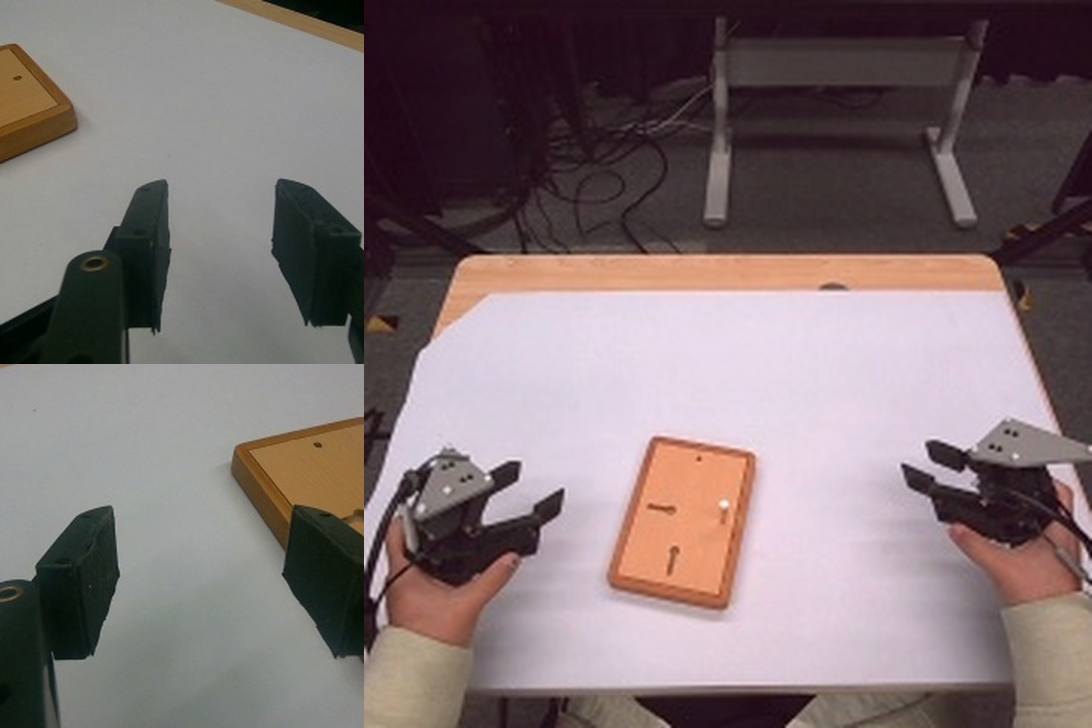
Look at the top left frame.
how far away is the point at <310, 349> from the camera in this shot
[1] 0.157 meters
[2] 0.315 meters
[1]
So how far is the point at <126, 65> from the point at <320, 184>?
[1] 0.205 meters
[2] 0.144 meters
[1]
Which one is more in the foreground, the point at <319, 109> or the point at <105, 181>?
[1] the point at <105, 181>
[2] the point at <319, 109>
[1]
